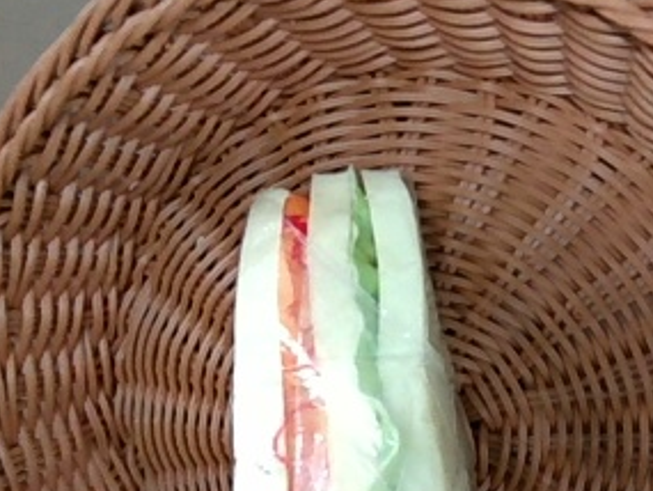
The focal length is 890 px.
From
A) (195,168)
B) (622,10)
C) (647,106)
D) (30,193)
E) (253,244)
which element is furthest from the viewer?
(195,168)

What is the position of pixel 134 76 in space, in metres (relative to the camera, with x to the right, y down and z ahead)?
(-0.053, -0.047, 0.265)

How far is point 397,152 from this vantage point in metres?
0.272

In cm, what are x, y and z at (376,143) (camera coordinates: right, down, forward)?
(1.6, -3.0, 27.3)

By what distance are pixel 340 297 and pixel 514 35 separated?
0.083m

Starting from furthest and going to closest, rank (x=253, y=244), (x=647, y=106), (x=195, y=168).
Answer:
(x=195, y=168), (x=253, y=244), (x=647, y=106)

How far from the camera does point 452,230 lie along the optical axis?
267 millimetres

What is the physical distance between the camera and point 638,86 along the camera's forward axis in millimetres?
224

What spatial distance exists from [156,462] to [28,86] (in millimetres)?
131

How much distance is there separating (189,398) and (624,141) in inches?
6.47

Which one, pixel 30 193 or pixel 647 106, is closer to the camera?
pixel 647 106

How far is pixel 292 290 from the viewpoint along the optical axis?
0.768 ft

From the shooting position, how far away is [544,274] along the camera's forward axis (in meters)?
0.261

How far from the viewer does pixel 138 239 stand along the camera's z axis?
0.310 metres

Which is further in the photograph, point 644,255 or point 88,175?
point 88,175

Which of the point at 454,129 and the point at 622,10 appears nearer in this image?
the point at 622,10

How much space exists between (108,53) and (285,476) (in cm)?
12.4

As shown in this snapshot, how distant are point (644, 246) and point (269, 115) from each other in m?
0.122

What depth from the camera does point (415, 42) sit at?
0.255 m

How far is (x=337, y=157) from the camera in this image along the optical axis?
278mm

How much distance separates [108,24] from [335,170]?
76mm

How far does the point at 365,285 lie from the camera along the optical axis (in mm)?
231

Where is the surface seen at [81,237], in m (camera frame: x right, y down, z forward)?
(-0.077, -0.002, 0.297)
